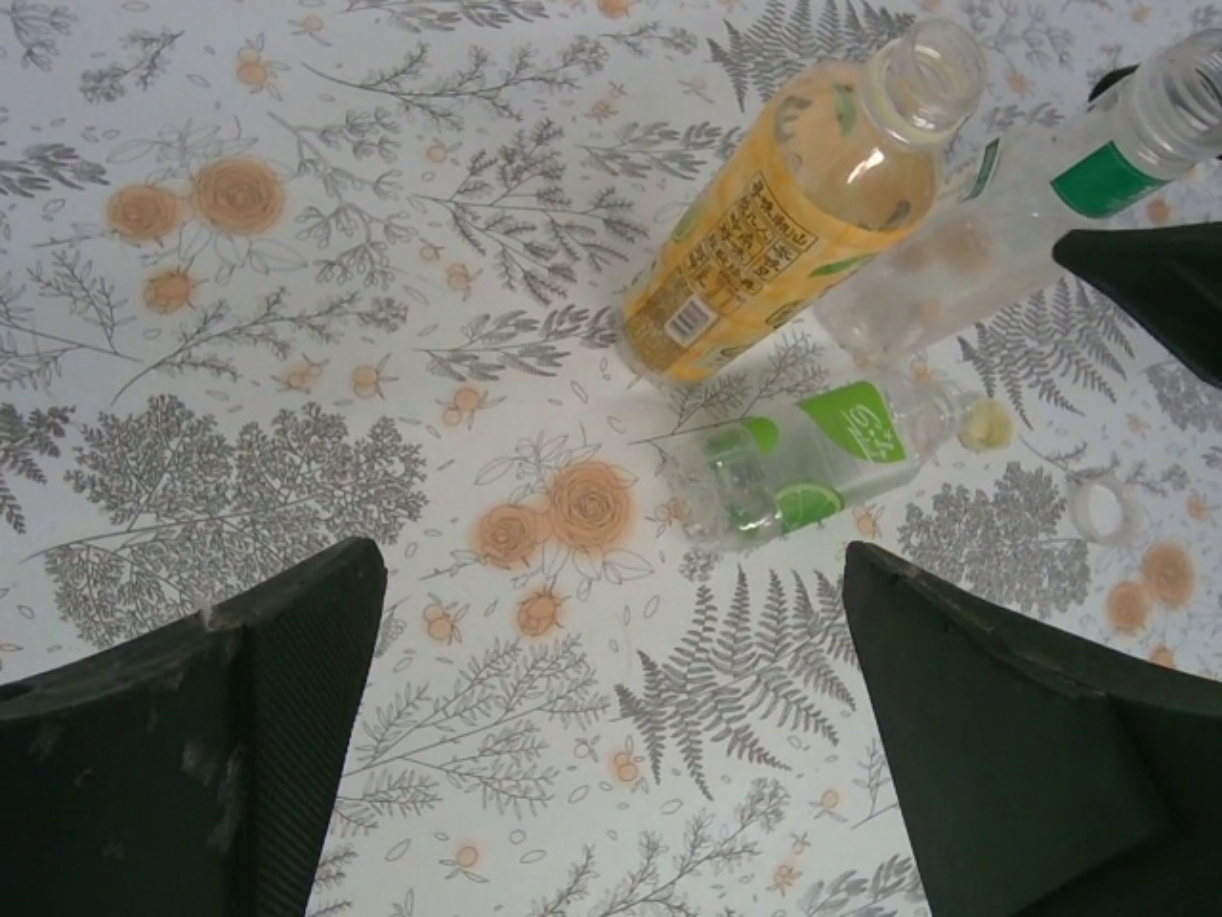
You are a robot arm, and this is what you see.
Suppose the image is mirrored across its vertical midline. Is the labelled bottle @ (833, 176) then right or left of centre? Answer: left
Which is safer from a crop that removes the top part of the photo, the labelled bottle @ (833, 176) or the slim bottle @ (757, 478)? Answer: the slim bottle
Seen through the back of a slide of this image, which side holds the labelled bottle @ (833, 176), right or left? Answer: left
